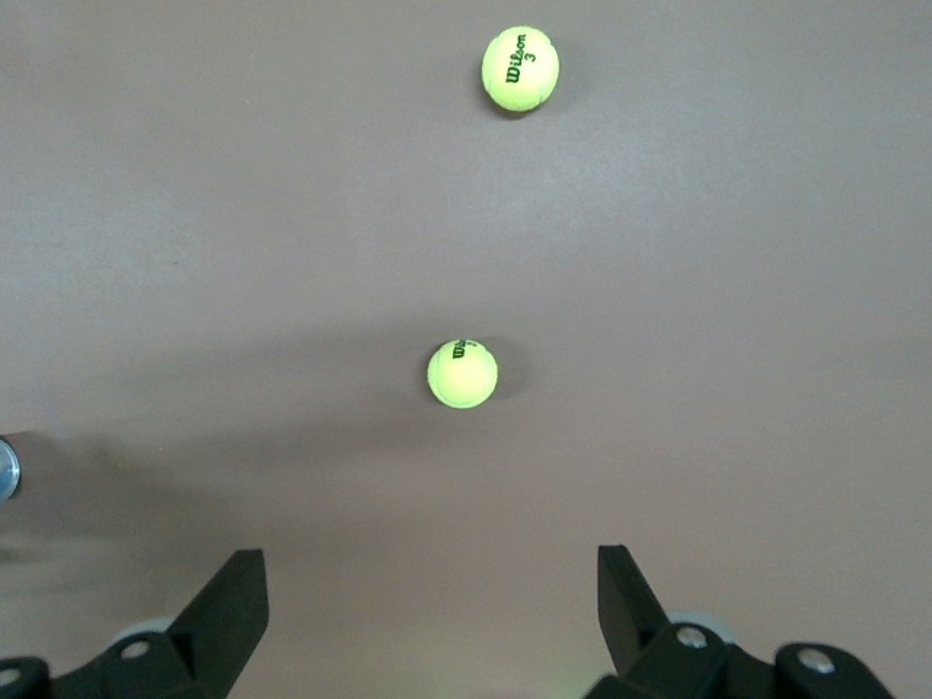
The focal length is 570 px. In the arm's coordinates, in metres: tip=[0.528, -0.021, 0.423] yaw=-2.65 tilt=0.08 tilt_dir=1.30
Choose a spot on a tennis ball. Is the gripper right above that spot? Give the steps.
Tennis ball: pixel (519, 61)
Going straight down, the gripper lands at: (477, 343)
Gap right in the picture ≈ 0.040 m
Gap up in the picture ≈ 0.245 m
Picture right, in the arm's axes = (cos(yaw), sin(yaw)) = (cos(-2.65), sin(-2.65)) = (-0.882, -0.472)
Picture up, in the arm's axes = (-sin(yaw), cos(yaw)) = (0.472, -0.882)
Move = gap right × picture right + gap up × picture up = 0.040 × (-0.882, -0.472) + 0.245 × (0.472, -0.882) = (0.080, -0.235) m
New position = tip + move = (0.528, -0.021) + (0.080, -0.235) = (0.608, -0.256) m
Length of the move = √(0.080² + (-0.235)²) = 0.248 m
Lined up (within 0.02 m)? 0.248 ≥ 0.02, so no
